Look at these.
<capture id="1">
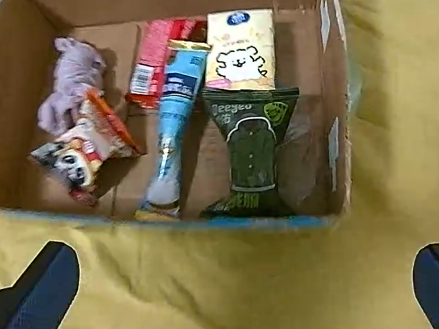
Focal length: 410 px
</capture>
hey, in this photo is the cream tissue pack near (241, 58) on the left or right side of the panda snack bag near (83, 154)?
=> Right
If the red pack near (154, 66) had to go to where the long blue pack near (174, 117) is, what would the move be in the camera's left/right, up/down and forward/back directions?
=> 0.028 metres right; 0.053 metres down; 0.039 metres back
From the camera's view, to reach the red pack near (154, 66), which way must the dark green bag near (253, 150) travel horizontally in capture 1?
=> Left
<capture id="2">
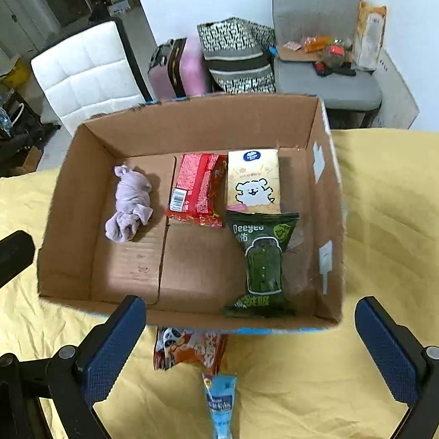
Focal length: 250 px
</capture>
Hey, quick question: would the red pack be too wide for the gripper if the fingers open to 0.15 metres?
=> No
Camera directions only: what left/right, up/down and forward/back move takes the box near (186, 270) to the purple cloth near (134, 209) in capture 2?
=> 0.071 metres left; 0.081 metres up; 0.012 metres back
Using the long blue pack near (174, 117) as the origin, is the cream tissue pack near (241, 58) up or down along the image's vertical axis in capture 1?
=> Up
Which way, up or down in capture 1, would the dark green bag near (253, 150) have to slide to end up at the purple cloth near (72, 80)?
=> Up
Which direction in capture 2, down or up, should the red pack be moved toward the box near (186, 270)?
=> Down
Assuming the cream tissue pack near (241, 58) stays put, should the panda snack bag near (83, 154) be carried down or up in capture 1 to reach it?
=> Up
